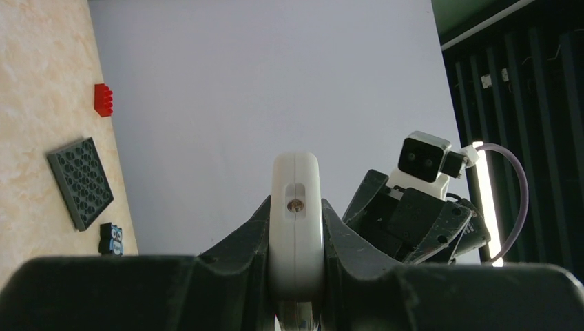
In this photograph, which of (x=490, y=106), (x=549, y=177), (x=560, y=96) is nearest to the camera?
(x=560, y=96)

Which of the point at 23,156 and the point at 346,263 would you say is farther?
the point at 23,156

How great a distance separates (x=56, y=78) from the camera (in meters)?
0.49

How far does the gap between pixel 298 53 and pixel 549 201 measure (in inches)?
76.62

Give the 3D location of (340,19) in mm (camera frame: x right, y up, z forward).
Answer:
(126, 418, 850)

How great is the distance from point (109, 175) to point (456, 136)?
0.93 metres

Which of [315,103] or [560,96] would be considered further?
[560,96]

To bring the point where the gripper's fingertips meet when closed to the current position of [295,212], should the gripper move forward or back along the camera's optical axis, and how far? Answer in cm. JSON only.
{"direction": "back", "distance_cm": 5.2}

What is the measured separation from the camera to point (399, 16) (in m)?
0.88

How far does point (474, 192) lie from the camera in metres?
2.39

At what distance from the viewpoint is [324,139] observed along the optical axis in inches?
32.82

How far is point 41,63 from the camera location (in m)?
0.46

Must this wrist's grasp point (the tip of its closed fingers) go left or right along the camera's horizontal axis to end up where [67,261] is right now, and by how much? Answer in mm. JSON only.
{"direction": "left", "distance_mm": 27}

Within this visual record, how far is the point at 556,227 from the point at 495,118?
2.707 ft

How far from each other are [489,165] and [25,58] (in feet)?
8.48

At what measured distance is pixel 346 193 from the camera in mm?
841

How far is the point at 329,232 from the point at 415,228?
0.20m

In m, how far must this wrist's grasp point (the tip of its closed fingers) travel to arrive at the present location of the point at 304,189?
0.05

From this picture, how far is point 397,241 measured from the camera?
276mm

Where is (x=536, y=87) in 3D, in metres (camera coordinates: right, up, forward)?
(1.455, 0.474, 1.783)

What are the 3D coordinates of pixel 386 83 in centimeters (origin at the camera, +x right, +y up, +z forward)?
(26.1, 24.2, 87.1)

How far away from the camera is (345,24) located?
2.797ft

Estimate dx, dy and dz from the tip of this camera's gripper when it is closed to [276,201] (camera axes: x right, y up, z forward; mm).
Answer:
(-7, 7, -50)

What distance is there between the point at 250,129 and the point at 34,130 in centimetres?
45.8

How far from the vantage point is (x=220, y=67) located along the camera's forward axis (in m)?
0.79

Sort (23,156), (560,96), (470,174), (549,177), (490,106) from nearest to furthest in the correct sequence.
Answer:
(23,156), (560,96), (549,177), (490,106), (470,174)

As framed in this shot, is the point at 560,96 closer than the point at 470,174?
Yes
